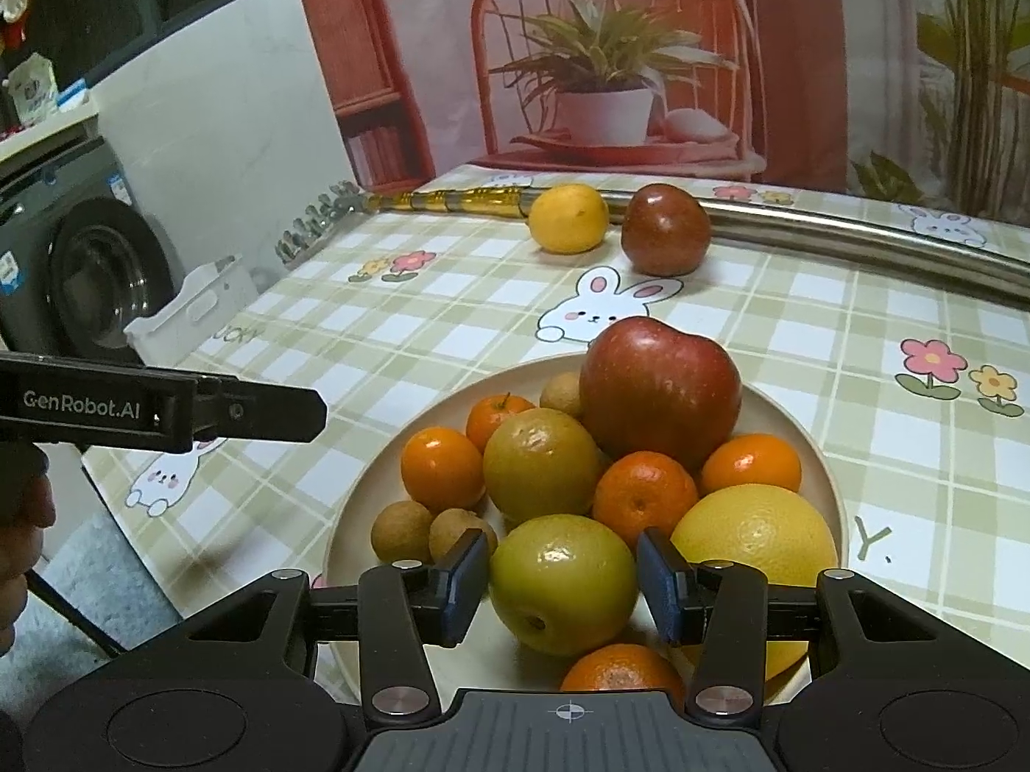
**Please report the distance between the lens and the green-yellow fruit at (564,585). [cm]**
13.3 centimeters

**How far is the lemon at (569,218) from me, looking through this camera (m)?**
0.382 meters

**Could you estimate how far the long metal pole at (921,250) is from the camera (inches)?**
12.2 inches

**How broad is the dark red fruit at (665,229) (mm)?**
59 millimeters

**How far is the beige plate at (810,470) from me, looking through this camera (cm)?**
19.4 centimeters

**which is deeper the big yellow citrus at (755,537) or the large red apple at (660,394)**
the large red apple

